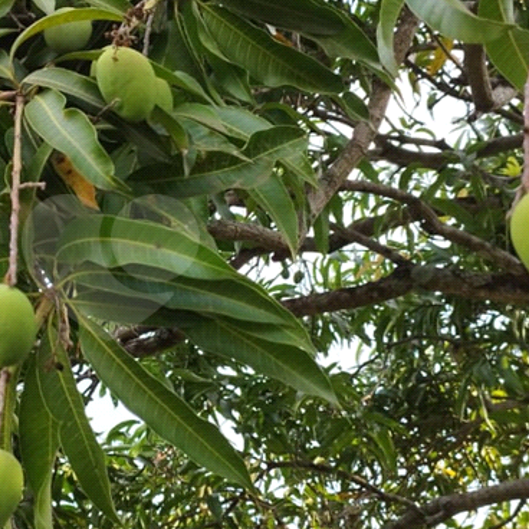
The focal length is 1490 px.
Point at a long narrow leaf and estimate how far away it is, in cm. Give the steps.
Position in the image: (161, 407)
Endpoints: (81, 334), (252, 489)
Size in pixels = √((252 − 81)² + (489 − 334)²) = 231 px
Real size ≈ 15.8 cm
Distance from the camera = focal length × real size / size in pixels = 1490 × 15.8 / 231 = 101.9 cm
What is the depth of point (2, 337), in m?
0.89
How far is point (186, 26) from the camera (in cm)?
123.3
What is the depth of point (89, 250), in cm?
101.3
